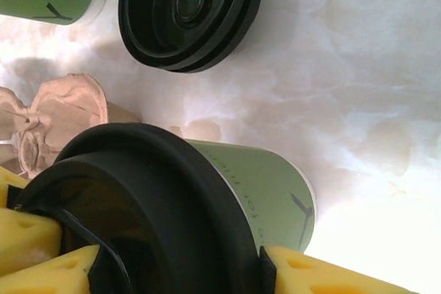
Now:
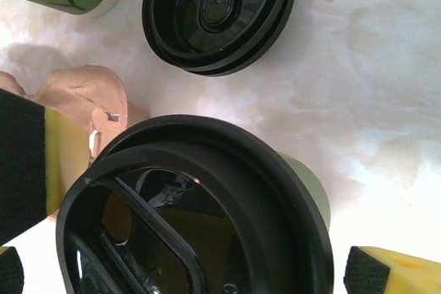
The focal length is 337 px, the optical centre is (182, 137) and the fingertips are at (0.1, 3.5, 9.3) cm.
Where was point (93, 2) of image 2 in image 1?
[78, 11]
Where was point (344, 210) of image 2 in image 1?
[335, 202]
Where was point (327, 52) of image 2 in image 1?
[306, 35]
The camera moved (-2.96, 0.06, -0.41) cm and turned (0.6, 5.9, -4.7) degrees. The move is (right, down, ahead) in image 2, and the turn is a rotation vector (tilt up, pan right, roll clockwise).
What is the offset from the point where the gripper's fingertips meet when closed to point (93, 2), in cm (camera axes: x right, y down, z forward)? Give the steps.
Same point in image 1: (78, 11)
Lens distortion: small
Without the rotation = (78, 11) rotated by (-0.6, -5.9, 4.7) degrees = (50, 1)
Parallax in x = 50 - 93 = -43 px
Pixels from centre = 50 - 182 = -132 px
Depth = (focal length * move right - pixels from centre * move ahead) / parallax = (337 * (-2.96) - (-132) * (-0.41)) / (-43) = (-997.52 - 54.12) / (-43) = -1051.64 / (-43) = 24.5 cm
Right of the camera = (x - centre x) * depth / focal length = (93 - 182) * 24.5 / 337 = -6.5 cm
Down from the camera = (y - centre y) * depth / focal length = (2 - 137) * 24.5 / 337 = -9.8 cm
Offset = (right, down, depth) - fingertips = (-6.5, -9.8, 24.5) - (0.1, 3.5, 9.3) = (-6.6, -13.3, 15.2) cm
Between the fingers? no
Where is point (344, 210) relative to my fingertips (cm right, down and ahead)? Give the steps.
Same point in image 1: (335, 202)
Lens distortion: small
Without the rotation = (335, 202) rotated by (-0.6, -5.9, 4.7) degrees = (290, 214)
Parallax in x = 290 - 344 = -54 px
Pixels from centre = 290 - 182 = 108 px
Depth = (focal length * move right - pixels from centre * move ahead) / parallax = (337 * (-2.96) - 108 * (-0.41)) / (-54) = (-997.52 - (-44.28)) / (-54) = -953.24 / (-54) = 17.7 cm
Right of the camera = (x - centre x) * depth / focal length = (344 - 182) * 17.7 / 337 = 8.5 cm
Down from the camera = (y - centre y) * depth / focal length = (210 - 137) * 17.7 / 337 = 3.8 cm
Offset = (right, down, depth) - fingertips = (8.5, 3.8, 17.7) - (0.1, 3.5, 9.3) = (8.4, 0.3, 8.4) cm
Between the fingers? no
